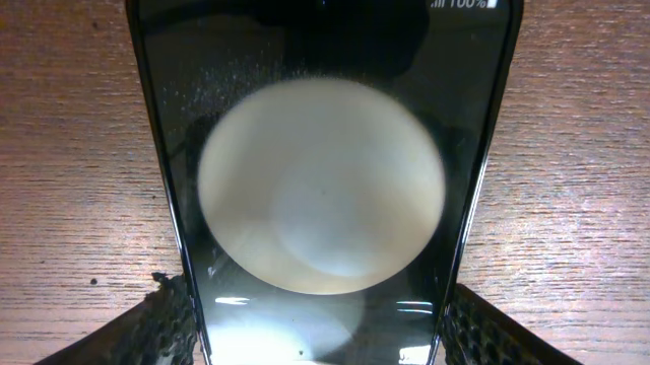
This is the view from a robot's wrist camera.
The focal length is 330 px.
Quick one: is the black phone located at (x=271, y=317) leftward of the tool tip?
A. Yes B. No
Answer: A
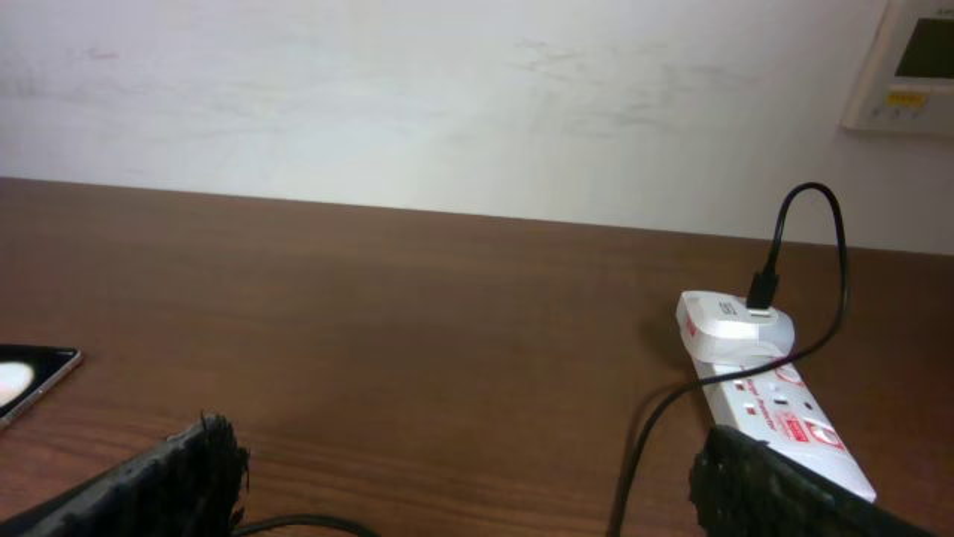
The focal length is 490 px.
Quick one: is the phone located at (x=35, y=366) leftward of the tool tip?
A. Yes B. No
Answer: A
